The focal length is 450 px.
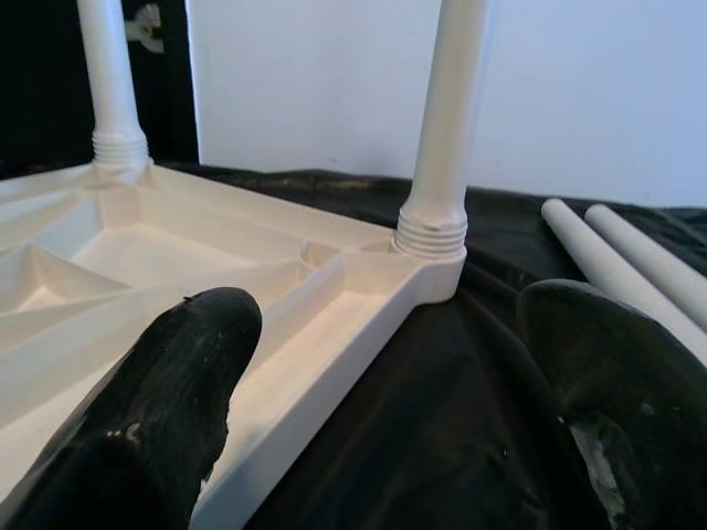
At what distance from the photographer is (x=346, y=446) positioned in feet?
0.668

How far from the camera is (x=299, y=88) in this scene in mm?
554

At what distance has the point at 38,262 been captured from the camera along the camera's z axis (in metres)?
0.286

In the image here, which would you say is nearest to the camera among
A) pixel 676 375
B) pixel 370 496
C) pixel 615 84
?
pixel 676 375

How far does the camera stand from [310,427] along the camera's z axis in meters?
0.203

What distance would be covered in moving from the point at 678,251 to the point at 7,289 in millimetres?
549

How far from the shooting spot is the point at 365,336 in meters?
0.241

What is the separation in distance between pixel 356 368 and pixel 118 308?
5.18 inches

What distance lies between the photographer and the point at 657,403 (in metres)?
0.062

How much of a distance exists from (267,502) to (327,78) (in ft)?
1.601

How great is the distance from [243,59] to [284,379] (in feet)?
1.491

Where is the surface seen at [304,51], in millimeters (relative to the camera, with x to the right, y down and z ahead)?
(-61, -252, 536)

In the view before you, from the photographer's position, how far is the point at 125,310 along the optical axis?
0.240m

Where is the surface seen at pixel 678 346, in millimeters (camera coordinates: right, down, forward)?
(49, 13, 66)

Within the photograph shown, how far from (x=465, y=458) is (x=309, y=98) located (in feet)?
1.558

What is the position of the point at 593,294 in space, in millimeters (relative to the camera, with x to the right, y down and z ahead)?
(44, 7, 82)

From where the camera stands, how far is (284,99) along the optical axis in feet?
1.844

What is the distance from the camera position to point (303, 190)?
0.499 m

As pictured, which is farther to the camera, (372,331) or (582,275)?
(582,275)

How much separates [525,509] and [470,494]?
0.83 inches

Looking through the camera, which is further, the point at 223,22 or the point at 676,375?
the point at 223,22

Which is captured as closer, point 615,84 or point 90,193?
point 90,193

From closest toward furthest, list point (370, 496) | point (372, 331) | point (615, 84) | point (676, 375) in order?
1. point (676, 375)
2. point (370, 496)
3. point (372, 331)
4. point (615, 84)
